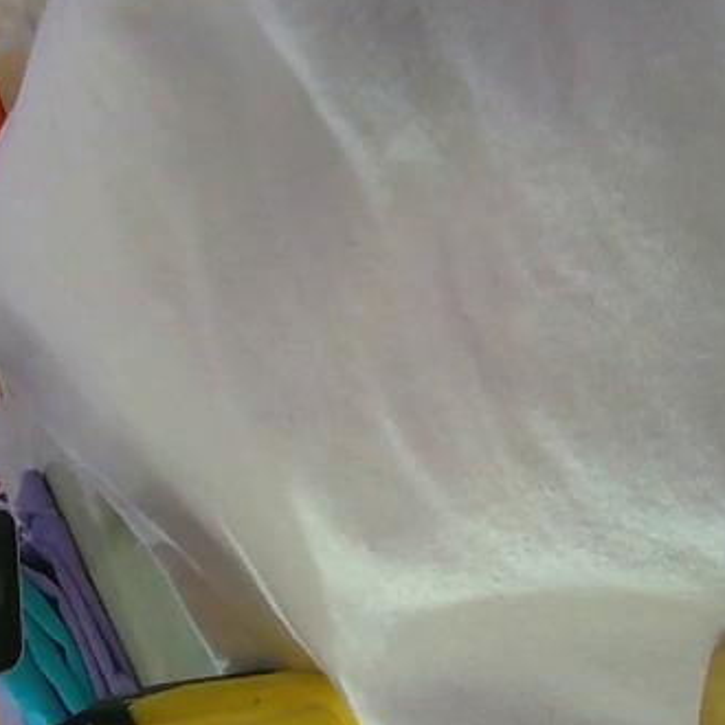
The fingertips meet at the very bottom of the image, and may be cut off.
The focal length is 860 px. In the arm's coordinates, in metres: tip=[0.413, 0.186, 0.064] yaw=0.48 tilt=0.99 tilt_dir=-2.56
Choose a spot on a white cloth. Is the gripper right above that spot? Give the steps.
White cloth: pixel (554, 324)
Where the gripper would land: (551, 579)
Error right in the picture ≈ -0.004 m
Error up in the picture ≈ 0.034 m
Picture right, in the arm's axes = (cos(yaw), sin(yaw)) = (cos(0.48), sin(0.48)) = (0.887, 0.462)
Picture up, in the arm's axes = (-sin(yaw), cos(yaw)) = (-0.462, 0.887)
Move = error right · picture right + error up · picture up = -0.004 · (0.887, 0.462) + 0.034 · (-0.462, 0.887) = (-0.019, 0.028) m
New position = tip + move = (0.413, 0.186) + (-0.019, 0.028) = (0.394, 0.214) m
Length of the move = √((-0.019)² + 0.028²) = 0.034 m
Lined up (within 0.02 m)? 0.034 ≥ 0.02, so no
